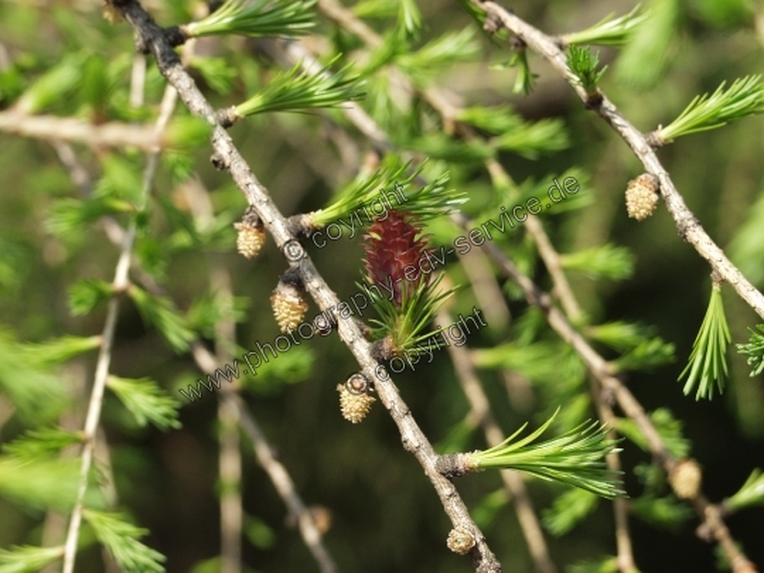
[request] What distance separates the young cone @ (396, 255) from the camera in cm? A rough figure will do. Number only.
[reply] 21
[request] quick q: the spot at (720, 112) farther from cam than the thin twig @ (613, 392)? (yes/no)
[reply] no
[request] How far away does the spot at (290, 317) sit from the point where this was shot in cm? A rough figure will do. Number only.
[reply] 22
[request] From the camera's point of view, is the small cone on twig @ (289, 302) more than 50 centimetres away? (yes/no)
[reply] no
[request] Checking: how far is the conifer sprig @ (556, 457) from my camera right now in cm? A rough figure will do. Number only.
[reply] 20
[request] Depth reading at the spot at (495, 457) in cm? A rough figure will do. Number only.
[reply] 21
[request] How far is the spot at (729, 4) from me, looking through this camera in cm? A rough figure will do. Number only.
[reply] 23
